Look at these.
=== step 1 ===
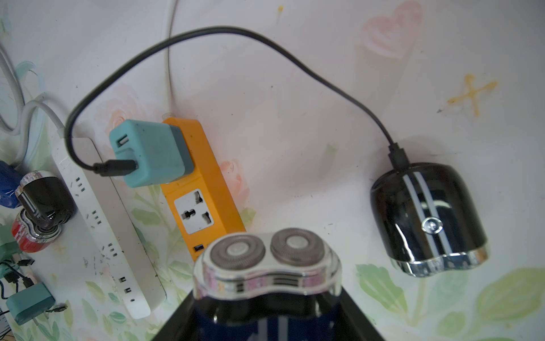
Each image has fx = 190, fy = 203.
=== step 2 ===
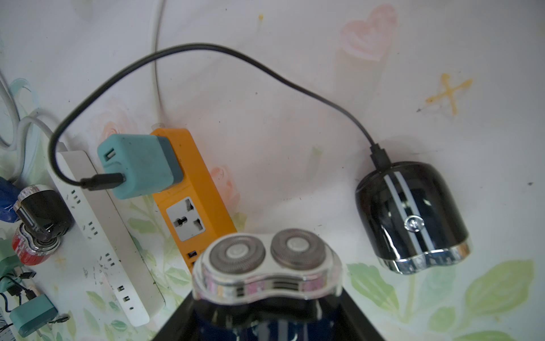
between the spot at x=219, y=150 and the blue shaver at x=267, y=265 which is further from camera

The spot at x=219, y=150

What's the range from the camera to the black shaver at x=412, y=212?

125 mm

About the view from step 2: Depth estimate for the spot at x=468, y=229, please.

145 mm

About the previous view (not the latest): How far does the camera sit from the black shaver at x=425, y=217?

124 mm

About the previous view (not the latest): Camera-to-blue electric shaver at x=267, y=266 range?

64 mm

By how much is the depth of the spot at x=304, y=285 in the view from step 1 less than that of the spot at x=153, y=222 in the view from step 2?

176 mm

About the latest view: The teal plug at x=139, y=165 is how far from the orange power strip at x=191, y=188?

48 mm

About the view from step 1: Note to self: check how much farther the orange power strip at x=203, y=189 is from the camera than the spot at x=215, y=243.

98 mm

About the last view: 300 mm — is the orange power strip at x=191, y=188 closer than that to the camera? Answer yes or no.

Yes

